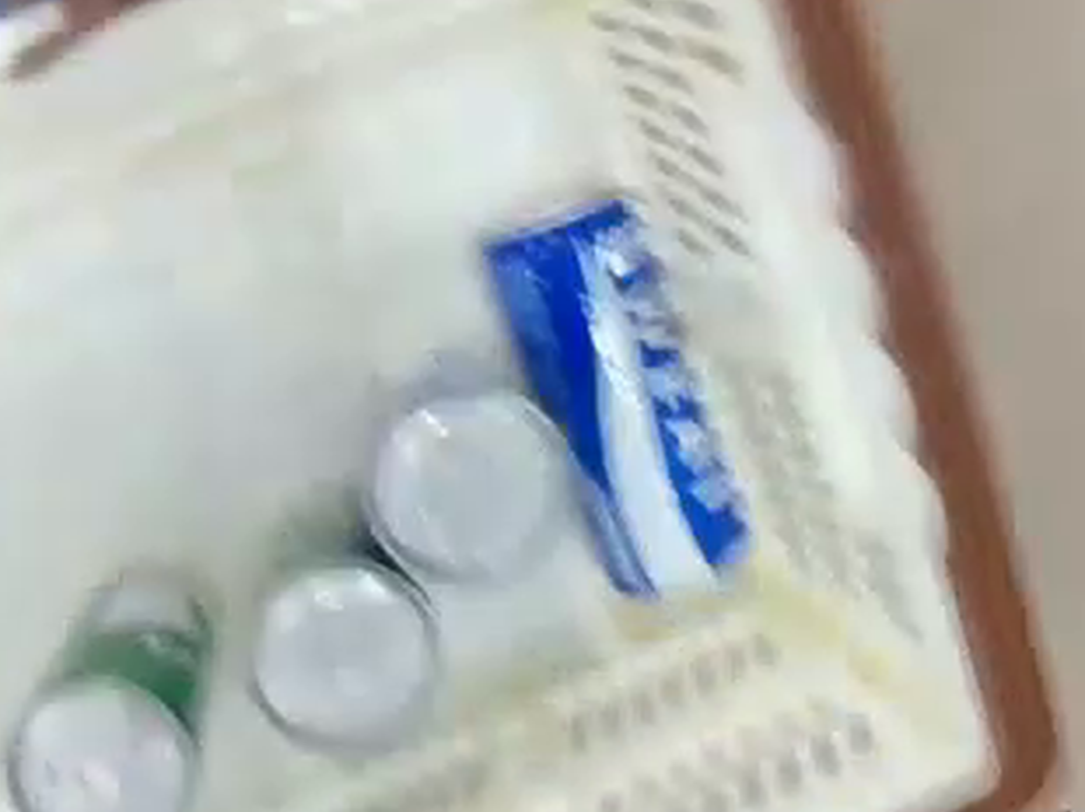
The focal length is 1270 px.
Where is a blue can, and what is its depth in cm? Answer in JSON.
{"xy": [589, 309], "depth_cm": 38.6}
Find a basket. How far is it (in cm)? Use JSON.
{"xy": [57, 309], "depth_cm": 39.6}
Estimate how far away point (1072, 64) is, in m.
0.462
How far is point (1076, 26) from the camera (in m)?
0.458
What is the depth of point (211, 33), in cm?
25.9
